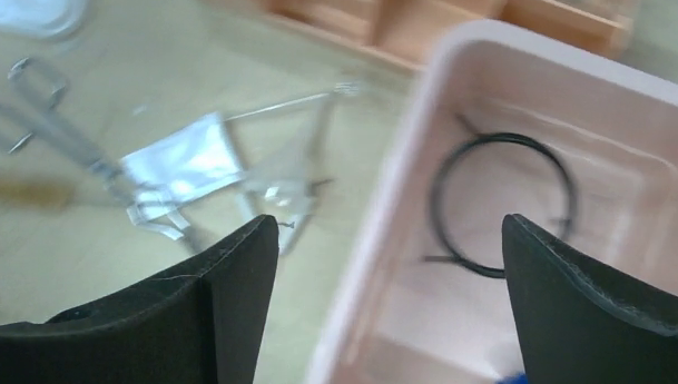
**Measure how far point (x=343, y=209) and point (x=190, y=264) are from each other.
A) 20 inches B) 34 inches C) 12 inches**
C

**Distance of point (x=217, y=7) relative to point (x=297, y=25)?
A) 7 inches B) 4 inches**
B

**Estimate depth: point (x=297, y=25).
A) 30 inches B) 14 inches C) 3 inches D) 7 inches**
B

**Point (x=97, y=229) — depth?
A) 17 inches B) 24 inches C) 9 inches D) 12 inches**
A

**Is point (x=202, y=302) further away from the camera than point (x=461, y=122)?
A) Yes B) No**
B

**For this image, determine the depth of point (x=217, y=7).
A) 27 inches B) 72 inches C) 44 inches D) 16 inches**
D

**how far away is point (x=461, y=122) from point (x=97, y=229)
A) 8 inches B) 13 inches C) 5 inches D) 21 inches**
B

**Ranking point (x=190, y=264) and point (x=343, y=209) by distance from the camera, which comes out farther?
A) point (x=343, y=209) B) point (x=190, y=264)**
A

